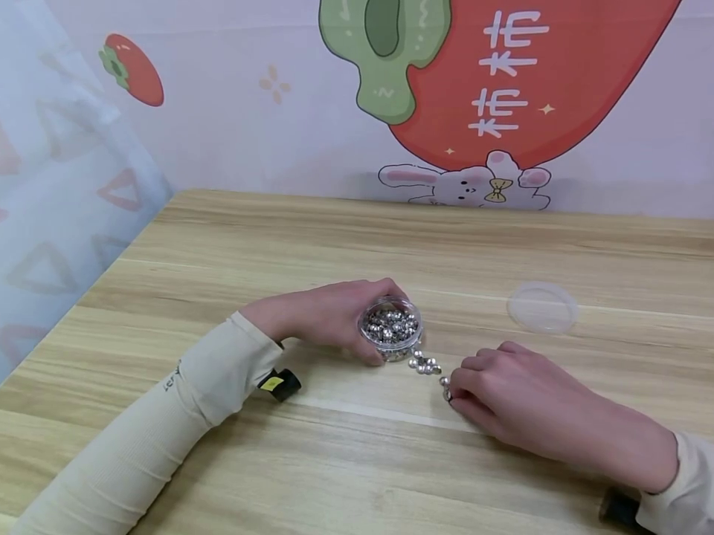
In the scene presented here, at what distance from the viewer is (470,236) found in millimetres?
485

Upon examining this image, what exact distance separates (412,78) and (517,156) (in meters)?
0.167

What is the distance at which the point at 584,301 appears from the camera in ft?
1.293

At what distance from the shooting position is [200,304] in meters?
0.455

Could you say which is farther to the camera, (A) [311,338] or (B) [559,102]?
(B) [559,102]

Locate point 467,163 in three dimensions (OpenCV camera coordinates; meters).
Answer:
(0.146, -0.154, 0.458)

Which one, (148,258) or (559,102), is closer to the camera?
(559,102)

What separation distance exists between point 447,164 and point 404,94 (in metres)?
0.114

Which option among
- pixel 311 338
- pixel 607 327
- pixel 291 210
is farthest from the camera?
pixel 291 210

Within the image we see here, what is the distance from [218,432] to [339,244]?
28.8 cm

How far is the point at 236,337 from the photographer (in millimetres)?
296

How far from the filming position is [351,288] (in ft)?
1.178

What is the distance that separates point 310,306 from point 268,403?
127 mm

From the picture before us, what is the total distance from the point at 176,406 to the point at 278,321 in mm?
103

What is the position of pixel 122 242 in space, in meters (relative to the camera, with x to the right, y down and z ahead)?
(-0.373, -0.045, 0.579)

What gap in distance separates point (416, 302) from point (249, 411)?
22.5 cm

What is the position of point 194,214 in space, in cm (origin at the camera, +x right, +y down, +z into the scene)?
(-26.4, -9.7, 58.5)

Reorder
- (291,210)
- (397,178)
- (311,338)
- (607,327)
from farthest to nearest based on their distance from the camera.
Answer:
(291,210) → (397,178) → (607,327) → (311,338)

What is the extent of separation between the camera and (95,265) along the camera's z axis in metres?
0.542

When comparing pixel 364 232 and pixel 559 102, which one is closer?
pixel 559 102

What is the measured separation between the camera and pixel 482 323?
0.399 metres

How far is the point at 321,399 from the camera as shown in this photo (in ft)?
1.166

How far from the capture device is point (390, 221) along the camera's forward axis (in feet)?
1.732
